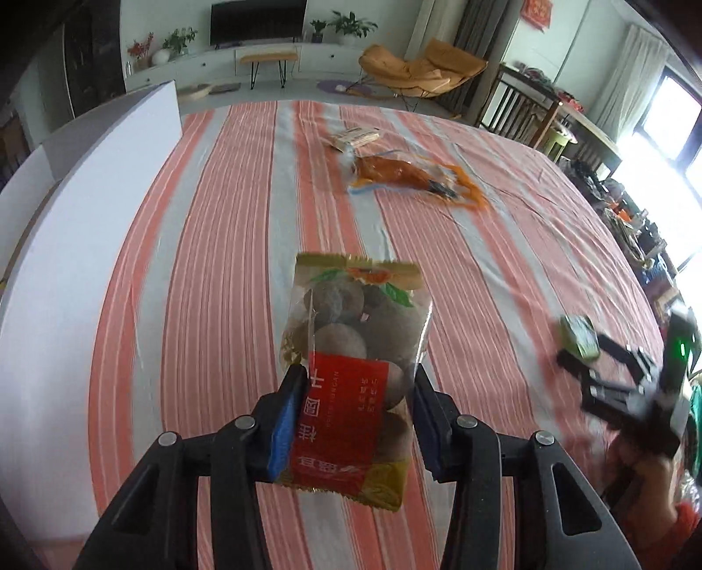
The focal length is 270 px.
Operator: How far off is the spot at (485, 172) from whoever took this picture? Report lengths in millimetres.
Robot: 352 mm
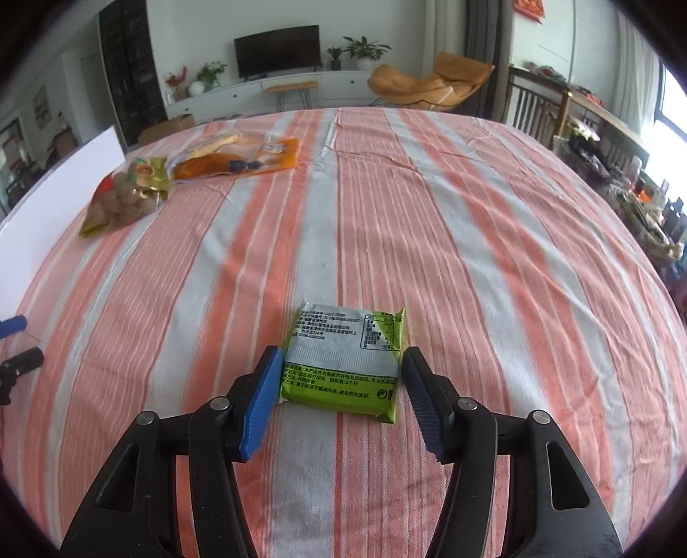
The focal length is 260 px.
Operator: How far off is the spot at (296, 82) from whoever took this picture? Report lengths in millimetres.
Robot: 1910 mm
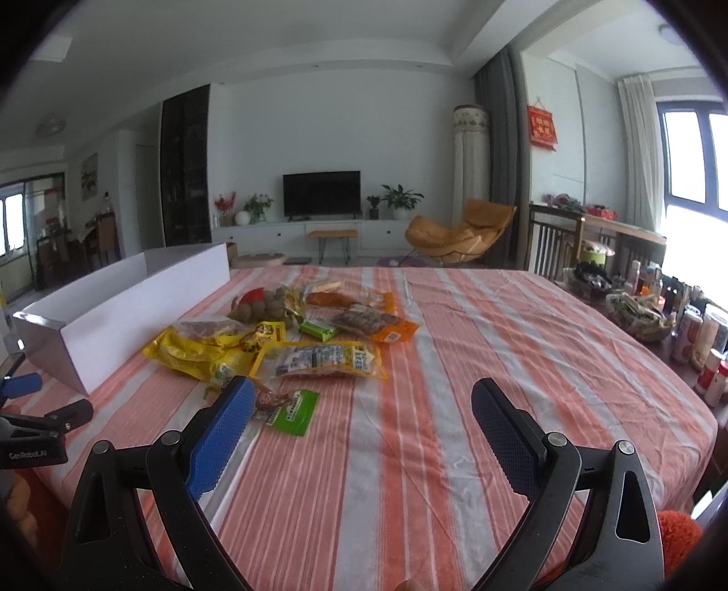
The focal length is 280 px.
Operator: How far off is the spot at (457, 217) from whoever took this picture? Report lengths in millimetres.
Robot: 2677 mm
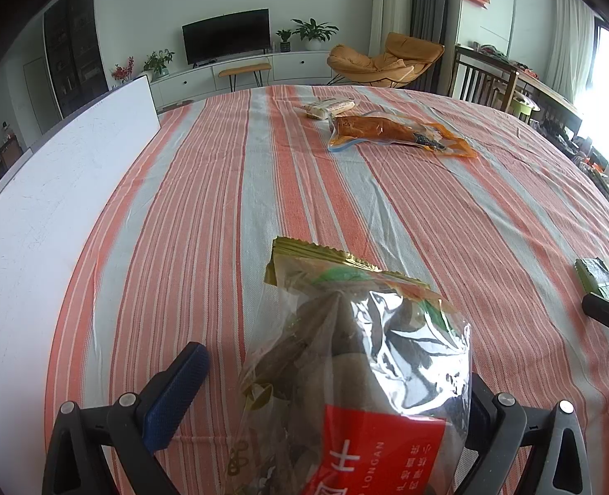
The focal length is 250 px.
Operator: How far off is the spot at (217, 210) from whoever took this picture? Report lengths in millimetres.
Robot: 177 mm
